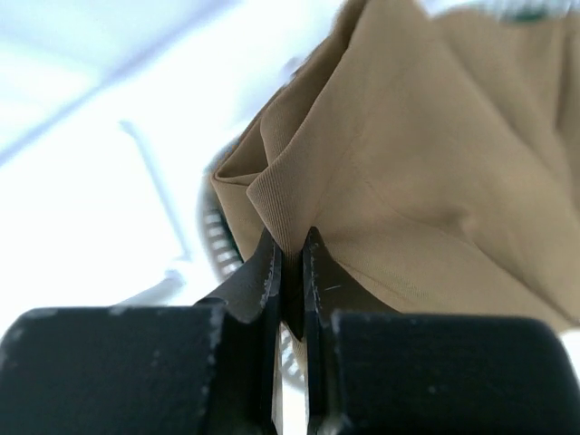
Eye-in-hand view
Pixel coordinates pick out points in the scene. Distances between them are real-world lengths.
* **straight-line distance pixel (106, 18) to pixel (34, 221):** 33 centimeters.
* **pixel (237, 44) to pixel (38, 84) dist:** 20 centimeters.
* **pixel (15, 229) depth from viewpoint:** 47 centimeters.
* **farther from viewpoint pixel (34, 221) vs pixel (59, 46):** Pixel (34, 221).
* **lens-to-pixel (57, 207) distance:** 46 centimeters.
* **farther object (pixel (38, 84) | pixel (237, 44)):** Pixel (237, 44).
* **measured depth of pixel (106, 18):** 28 centimeters.
